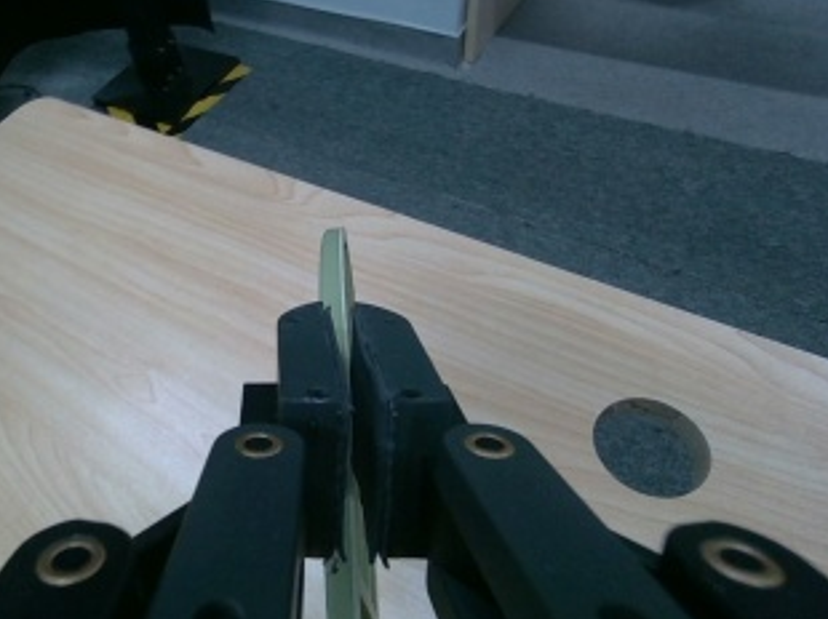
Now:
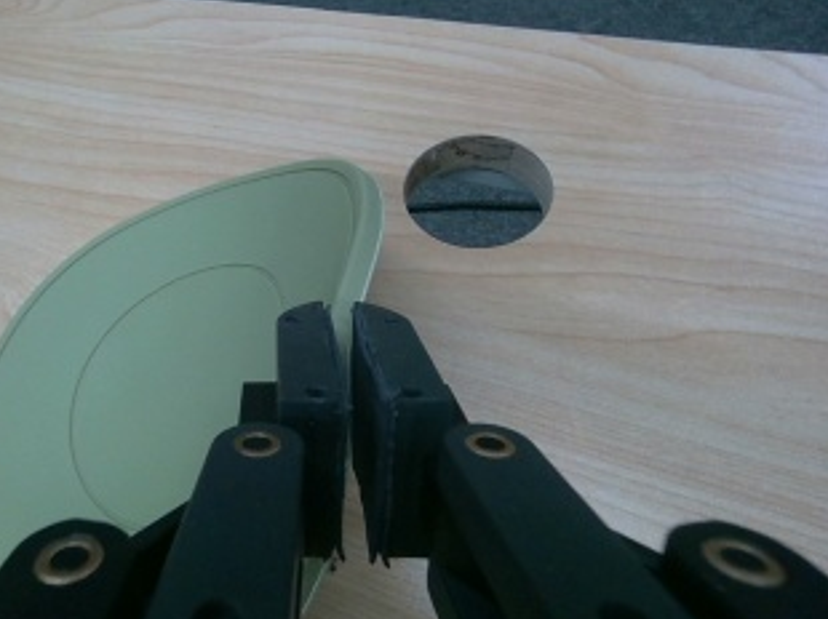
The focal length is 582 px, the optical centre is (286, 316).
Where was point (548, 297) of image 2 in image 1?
hidden
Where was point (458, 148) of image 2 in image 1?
[634, 403]
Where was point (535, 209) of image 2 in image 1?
[689, 461]
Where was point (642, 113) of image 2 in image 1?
[784, 410]
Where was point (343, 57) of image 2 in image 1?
[545, 305]
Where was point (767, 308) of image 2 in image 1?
out of view
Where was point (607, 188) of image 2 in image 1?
[754, 468]
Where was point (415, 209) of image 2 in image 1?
[597, 446]
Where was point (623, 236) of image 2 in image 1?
[766, 512]
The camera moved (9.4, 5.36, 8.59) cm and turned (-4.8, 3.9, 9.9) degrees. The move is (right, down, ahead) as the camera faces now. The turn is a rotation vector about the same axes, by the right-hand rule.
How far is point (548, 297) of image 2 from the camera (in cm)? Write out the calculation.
In image 1: hidden, so can't triangulate
Estimated depth ≈ 17.9 cm
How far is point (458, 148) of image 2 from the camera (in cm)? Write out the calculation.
In image 1: (634, 403)
Lens distortion: small
Without the rotation = (634, 403) rotated by (4.8, -3.9, -9.9) degrees = (586, 297)
Disparity in y = 297 - 148 = 149 px
Pixels from centre = 297 - 316 = -19 px
Depth = (focal length × move down - pixels from centre × move ahead) / disparity = (582 × 5.36 - (-19) × 8.59) / 149 = (3119.52 - (-163.21)) / 149 = 3282.73 / 149 = 22.0 cm
